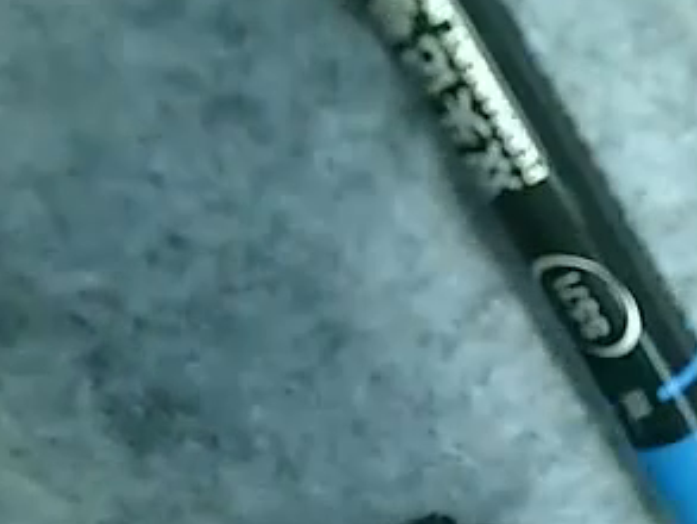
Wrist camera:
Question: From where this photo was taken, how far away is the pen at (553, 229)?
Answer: Approx. 9.4 cm

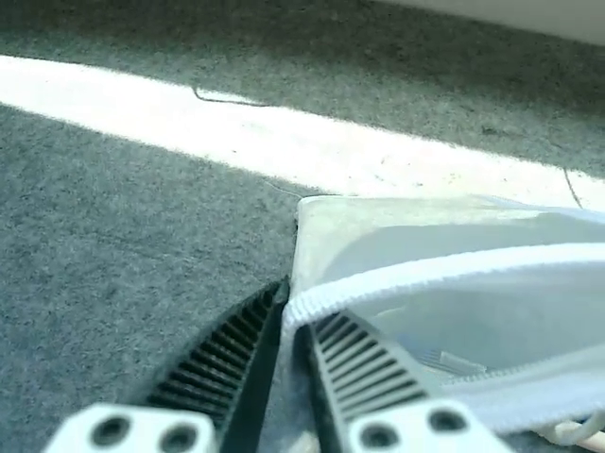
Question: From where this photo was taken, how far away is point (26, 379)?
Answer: Approx. 24.4 cm

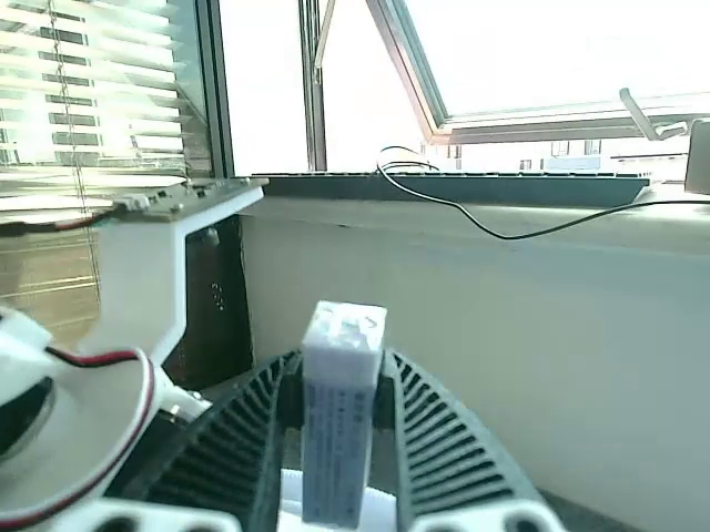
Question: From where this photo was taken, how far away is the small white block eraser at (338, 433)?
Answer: Approx. 12.2 cm

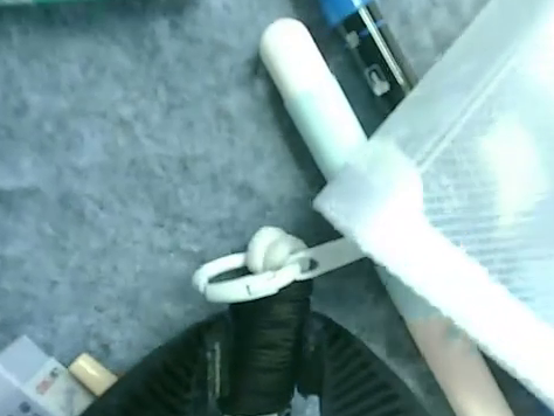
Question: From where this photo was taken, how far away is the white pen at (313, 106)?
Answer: Approx. 11.0 cm

